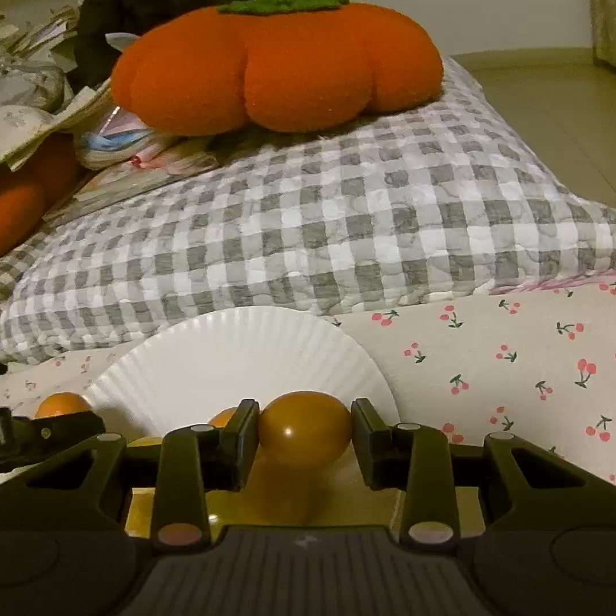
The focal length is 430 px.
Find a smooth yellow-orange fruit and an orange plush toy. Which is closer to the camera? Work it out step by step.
Smooth yellow-orange fruit: pixel (306, 429), depth: about 13.0 cm
Orange plush toy: pixel (306, 60), depth: about 30.4 cm
Compare the depths: 13.0 < 30.4
Closer to the camera: smooth yellow-orange fruit
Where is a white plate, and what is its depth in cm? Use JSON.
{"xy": [210, 362], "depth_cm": 24.7}
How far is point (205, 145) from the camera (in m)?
0.442
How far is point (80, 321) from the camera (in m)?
0.336
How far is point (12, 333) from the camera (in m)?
0.352
